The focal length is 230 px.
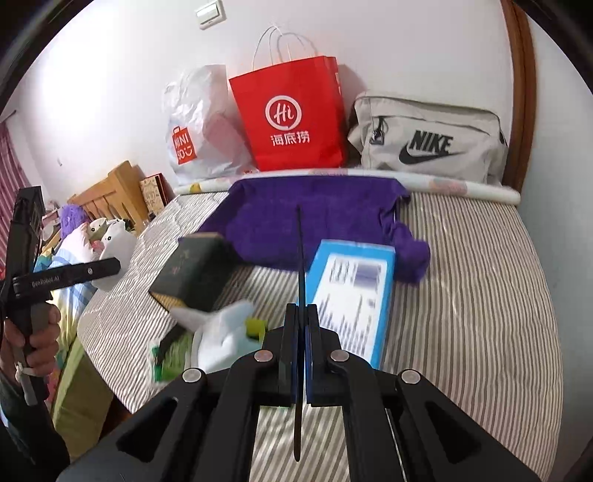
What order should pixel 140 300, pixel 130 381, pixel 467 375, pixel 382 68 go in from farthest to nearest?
1. pixel 382 68
2. pixel 140 300
3. pixel 130 381
4. pixel 467 375

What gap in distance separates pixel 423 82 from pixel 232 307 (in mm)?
611

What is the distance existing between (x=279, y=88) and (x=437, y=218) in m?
0.412

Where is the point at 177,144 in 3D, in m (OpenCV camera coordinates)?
(-0.332, -0.290, 0.500)

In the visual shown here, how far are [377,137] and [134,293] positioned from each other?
1.916 ft

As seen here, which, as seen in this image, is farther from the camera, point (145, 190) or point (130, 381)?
point (145, 190)

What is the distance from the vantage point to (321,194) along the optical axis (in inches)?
17.17

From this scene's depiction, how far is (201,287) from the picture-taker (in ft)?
0.917

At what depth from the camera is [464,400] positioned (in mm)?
153

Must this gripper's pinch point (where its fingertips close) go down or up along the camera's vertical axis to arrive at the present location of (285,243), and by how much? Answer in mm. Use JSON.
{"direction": "up", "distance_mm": 51}

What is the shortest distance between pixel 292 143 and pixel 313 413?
1.693ft

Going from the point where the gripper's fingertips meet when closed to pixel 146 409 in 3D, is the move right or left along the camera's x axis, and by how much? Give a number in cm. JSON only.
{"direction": "left", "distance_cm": 4.8}

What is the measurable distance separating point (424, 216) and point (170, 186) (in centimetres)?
97.5

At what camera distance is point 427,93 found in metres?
0.394

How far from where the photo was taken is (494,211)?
32.8cm

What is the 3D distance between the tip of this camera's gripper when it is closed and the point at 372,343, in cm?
8.3

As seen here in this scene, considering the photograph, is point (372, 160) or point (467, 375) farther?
point (372, 160)

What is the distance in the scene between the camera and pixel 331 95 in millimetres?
390

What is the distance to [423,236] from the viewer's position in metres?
0.325

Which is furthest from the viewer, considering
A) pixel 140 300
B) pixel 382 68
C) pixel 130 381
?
pixel 382 68

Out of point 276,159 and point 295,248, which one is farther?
point 276,159

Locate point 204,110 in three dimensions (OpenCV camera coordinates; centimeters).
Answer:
(-23.3, -34.3, 43.8)

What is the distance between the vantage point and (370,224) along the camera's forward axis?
352 millimetres

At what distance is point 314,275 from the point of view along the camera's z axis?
0.780 ft

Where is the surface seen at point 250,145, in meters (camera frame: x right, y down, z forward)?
(-0.138, -0.291, 0.564)

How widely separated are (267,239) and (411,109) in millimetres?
385

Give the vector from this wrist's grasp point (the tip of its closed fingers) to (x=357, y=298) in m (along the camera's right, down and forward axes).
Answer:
(0.052, 0.007, 0.077)
